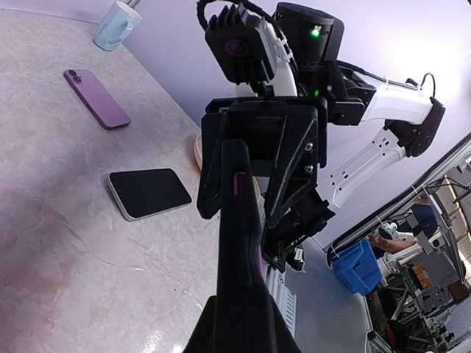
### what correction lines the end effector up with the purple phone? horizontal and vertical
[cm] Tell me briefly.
Roughly 23.7 cm left and 3.8 cm up.

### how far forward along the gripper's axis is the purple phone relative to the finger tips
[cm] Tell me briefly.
The purple phone: 34.3 cm.

